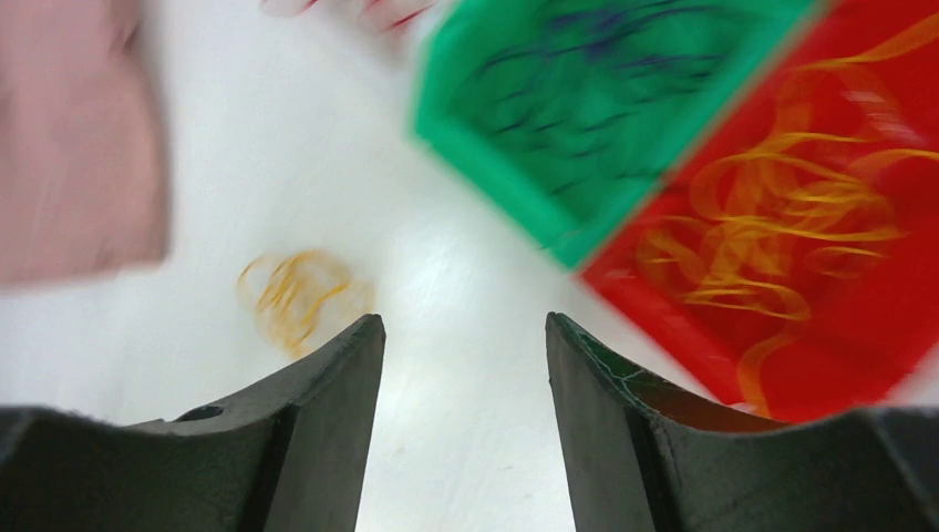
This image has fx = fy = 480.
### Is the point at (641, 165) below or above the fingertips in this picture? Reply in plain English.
In the picture, the point at (641, 165) is above the fingertips.

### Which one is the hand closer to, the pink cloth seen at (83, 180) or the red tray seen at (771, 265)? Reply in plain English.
Comparing distances from the fingertips to the pink cloth seen at (83, 180) and to the red tray seen at (771, 265), the shorter one belongs to the red tray.

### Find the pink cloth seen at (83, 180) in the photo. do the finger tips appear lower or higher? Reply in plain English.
In the photo, the finger tips appear lower than the pink cloth seen at (83, 180).

